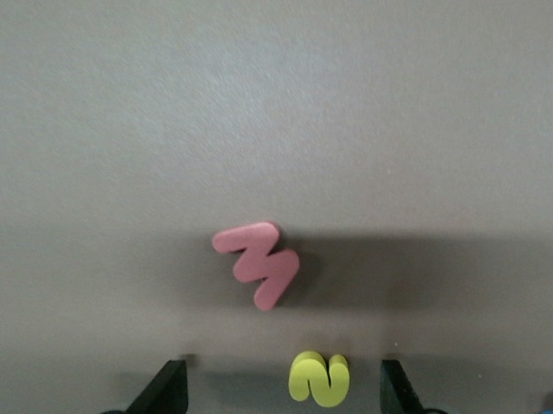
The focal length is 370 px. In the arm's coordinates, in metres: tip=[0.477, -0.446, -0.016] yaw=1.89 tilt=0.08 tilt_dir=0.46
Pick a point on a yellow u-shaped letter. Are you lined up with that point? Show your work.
Yellow u-shaped letter: at (309, 379)
Spot straight below the gripper: (283, 371)
Offset right in the picture ≈ 0.011 m
Offset up in the picture ≈ 0.005 m, after correcting for the viewing angle (in raw pixels, the point is below the landing spot)
Picture right, in the arm's axes = (cos(yaw), sin(yaw)) = (cos(1.89), sin(1.89)) = (-0.314, 0.949)
Picture up, in the arm's axes = (-sin(yaw), cos(yaw)) = (-0.949, -0.314)
Move = offset right * picture right + offset up * picture up = 0.011 * (-0.314, 0.949) + 0.005 * (-0.949, -0.314) = (-0.008, 0.009) m
Target = tip + move = (0.477, -0.446) + (-0.008, 0.009) = (0.469, -0.437) m
Length of the move = sqrt((-0.008)^2 + 0.009^2) = 0.012 m
Lined up (within 0.02 m)? 0.012 < 0.02, so yes
